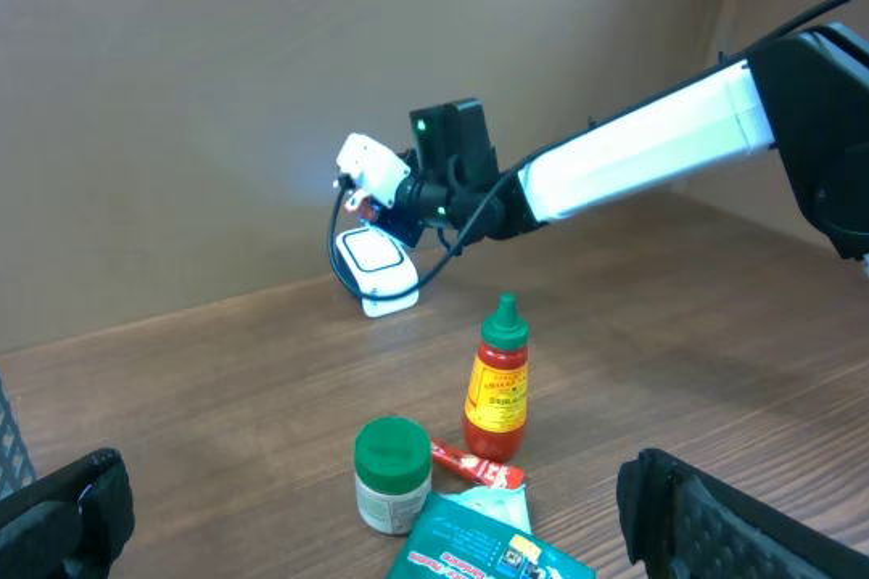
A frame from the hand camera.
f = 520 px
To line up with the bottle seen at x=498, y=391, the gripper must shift right.
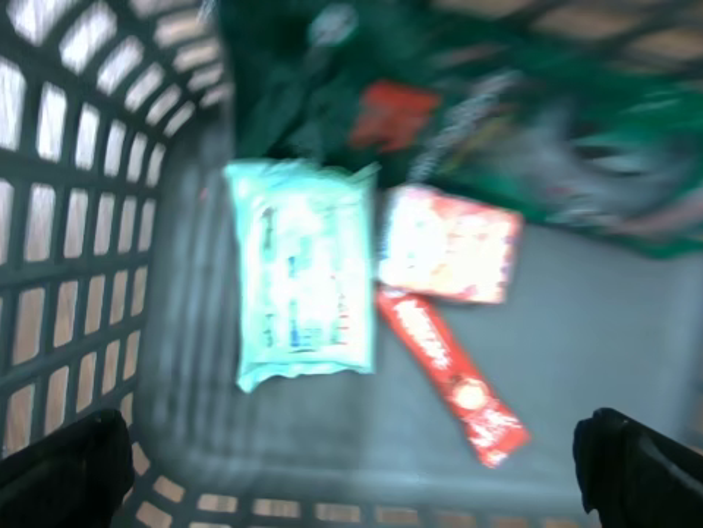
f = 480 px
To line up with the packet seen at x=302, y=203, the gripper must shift left.
